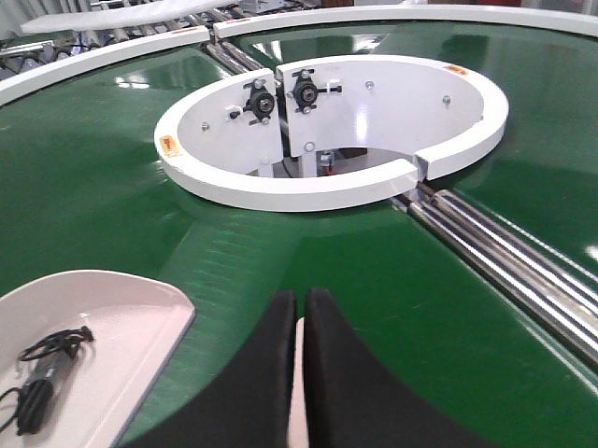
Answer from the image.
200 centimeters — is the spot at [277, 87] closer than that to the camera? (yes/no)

yes

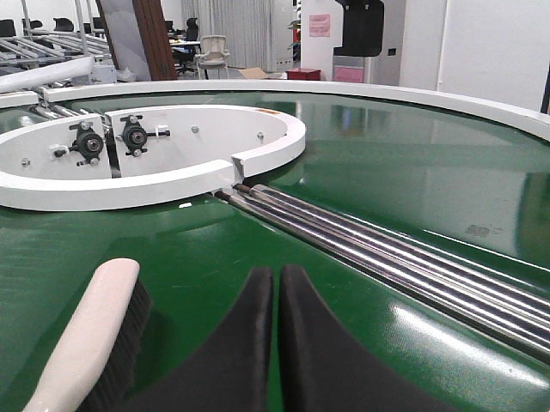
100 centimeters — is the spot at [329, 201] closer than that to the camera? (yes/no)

yes

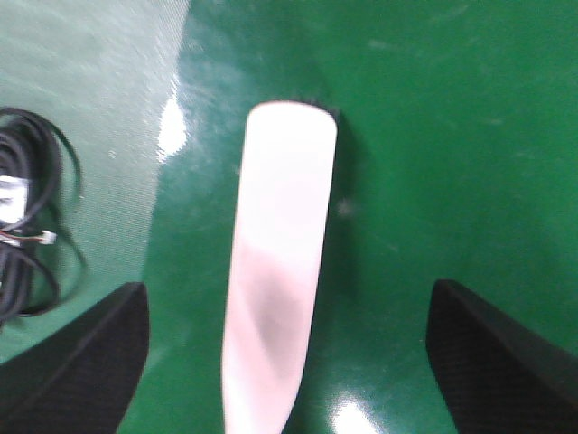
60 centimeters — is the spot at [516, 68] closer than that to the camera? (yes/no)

yes

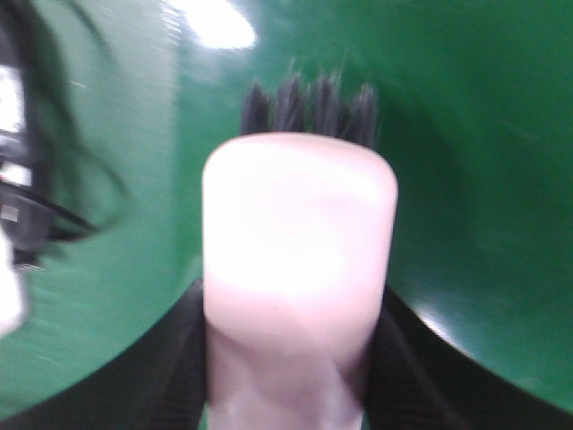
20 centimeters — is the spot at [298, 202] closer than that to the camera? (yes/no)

yes

